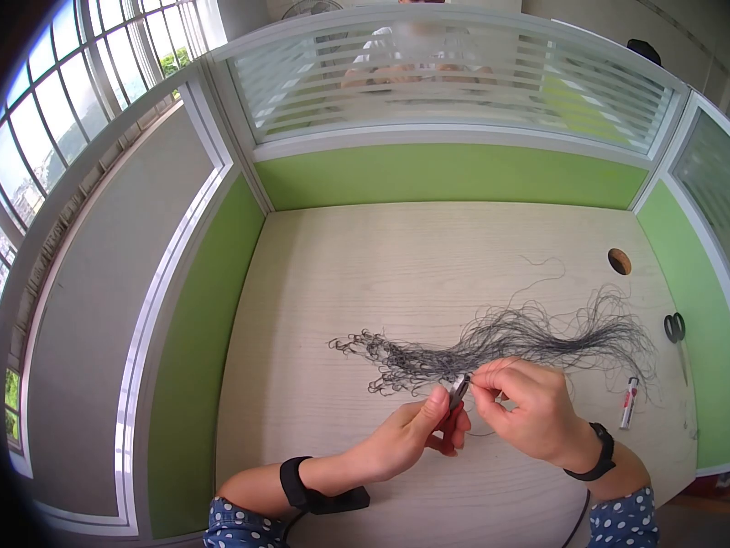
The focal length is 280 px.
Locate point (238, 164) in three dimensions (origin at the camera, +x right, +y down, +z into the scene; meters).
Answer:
(-0.216, -0.180, 0.410)

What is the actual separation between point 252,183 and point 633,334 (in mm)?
691

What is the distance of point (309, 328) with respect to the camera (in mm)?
389

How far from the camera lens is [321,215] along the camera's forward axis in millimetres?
499

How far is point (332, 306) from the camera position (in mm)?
401

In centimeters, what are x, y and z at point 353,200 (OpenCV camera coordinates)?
(-2.3, -13.1, 49.2)

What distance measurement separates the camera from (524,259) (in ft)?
1.270

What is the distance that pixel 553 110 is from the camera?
0.640 m

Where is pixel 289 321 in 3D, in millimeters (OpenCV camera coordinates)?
(-112, 69, 401)

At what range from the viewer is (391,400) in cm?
32.1

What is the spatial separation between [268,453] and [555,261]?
515mm

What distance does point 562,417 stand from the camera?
149mm

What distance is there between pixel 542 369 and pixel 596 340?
0.232 metres

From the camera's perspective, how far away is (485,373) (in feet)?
0.654

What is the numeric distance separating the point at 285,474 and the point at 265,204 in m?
0.453

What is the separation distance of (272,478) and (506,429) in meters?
0.226

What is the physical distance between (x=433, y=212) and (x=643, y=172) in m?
0.464

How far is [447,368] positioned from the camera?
32.4cm
